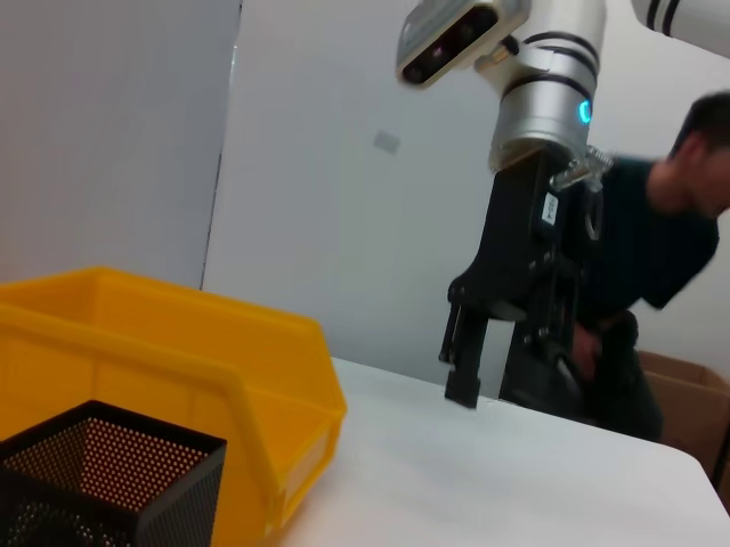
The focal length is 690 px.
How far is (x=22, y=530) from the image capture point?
26.0cm

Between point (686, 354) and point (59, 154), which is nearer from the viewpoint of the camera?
point (59, 154)

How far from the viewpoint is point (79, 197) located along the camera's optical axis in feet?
2.020

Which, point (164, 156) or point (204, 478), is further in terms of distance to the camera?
point (164, 156)

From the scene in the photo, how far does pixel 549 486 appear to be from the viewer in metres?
0.584

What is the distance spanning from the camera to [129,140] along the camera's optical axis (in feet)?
2.192

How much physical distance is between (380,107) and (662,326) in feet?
7.049

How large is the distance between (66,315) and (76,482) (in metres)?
0.203

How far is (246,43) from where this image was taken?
32.63 inches

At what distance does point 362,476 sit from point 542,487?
6.15 inches

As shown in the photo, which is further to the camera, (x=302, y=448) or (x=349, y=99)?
(x=349, y=99)

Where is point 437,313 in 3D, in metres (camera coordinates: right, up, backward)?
(0.100, -0.047, -0.869)

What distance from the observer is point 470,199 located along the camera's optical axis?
0.838 m

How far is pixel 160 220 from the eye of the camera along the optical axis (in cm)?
75.3

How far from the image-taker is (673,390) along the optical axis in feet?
7.748

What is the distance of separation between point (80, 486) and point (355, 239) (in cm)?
56.4

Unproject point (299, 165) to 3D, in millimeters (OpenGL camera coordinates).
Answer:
(-71, 136, -851)
